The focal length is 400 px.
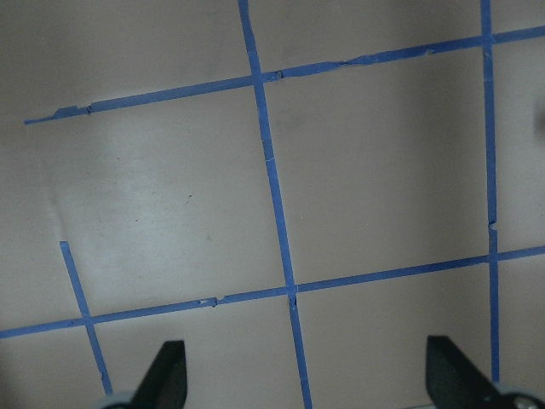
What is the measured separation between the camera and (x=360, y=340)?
0.49 meters

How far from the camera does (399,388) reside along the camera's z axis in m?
0.51

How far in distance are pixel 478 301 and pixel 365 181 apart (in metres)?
0.20

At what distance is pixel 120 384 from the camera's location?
49.8 cm

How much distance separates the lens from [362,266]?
46.2 centimetres

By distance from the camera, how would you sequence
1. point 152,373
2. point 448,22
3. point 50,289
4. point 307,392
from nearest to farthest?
1. point 152,373
2. point 448,22
3. point 50,289
4. point 307,392

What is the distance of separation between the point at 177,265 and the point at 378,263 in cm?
23.4

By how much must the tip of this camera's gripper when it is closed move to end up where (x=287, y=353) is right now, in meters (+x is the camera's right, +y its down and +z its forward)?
(0.004, 0.126, 0.330)

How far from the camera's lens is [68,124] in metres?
0.42

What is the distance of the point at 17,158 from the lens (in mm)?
427

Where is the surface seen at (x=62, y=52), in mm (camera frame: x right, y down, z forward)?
(-215, -155, 401)

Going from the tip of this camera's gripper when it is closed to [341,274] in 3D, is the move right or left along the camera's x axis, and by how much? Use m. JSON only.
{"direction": "right", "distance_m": 0.067}

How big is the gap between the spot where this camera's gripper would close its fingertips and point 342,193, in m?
0.30

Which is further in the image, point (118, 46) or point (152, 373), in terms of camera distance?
point (118, 46)

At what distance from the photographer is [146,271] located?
461mm

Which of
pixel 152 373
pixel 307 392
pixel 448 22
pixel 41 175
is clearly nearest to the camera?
pixel 152 373

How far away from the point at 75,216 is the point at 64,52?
0.568ft

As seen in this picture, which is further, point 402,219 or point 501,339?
point 501,339

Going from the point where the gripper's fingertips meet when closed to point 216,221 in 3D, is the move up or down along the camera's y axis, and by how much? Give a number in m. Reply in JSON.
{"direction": "up", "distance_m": 0.039}

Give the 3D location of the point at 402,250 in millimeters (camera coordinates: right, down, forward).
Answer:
(148, 53, 458)

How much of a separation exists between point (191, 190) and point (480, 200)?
324 millimetres

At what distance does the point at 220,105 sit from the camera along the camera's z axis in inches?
16.37

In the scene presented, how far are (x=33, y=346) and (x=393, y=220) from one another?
0.46 metres

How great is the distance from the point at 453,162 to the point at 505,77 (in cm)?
10.0

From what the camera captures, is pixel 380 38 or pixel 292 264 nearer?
pixel 380 38

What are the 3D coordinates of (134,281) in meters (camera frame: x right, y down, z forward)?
(-0.163, 0.090, 0.464)

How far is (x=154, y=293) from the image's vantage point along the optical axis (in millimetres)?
468
